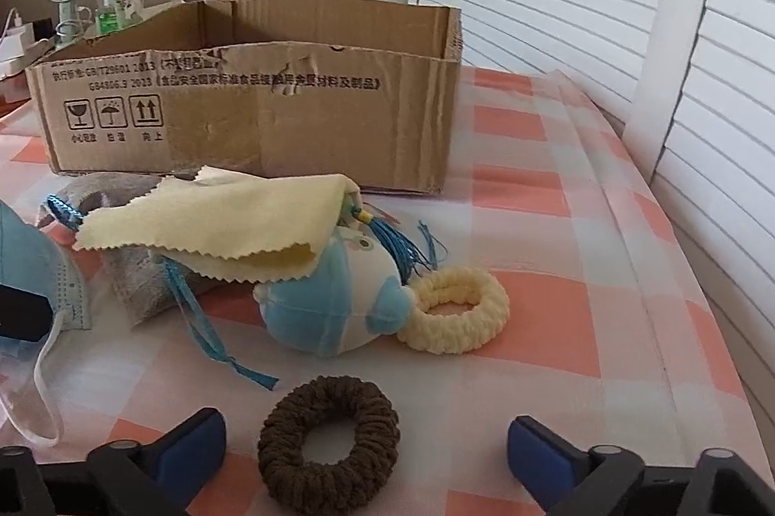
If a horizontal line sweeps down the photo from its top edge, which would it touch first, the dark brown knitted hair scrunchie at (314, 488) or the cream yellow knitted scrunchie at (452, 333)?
The cream yellow knitted scrunchie.
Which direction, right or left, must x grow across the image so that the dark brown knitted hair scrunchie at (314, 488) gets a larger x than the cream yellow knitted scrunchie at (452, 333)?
Left.
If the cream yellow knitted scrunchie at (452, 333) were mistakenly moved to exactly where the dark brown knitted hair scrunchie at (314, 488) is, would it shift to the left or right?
Left.
